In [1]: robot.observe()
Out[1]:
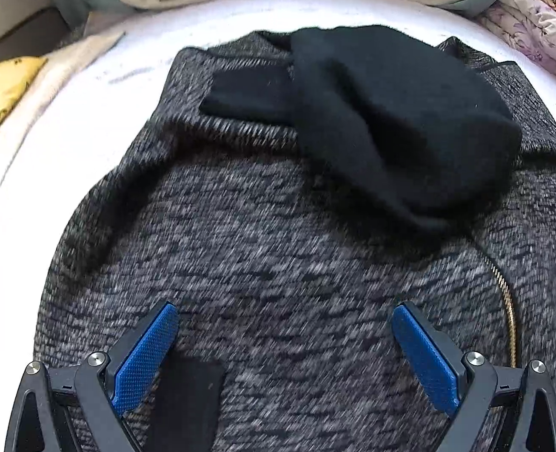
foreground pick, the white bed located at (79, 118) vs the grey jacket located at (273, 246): grey jacket
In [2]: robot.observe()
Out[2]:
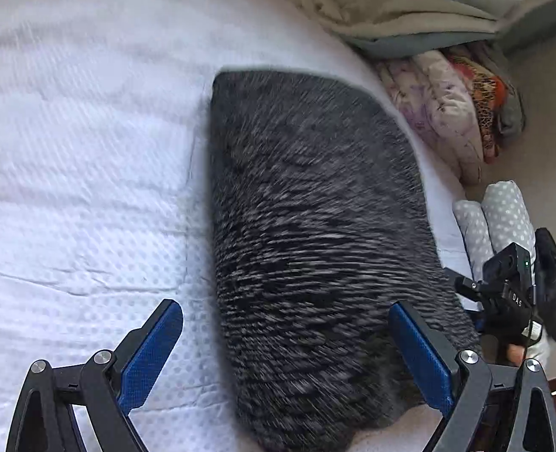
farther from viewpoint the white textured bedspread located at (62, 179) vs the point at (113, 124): point at (113, 124)
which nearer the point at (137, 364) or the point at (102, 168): point at (137, 364)
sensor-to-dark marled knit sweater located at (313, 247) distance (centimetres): 13
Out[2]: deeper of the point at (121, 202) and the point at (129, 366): point at (121, 202)
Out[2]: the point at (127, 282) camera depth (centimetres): 13
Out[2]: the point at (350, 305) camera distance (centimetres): 11
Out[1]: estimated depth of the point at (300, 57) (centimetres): 16
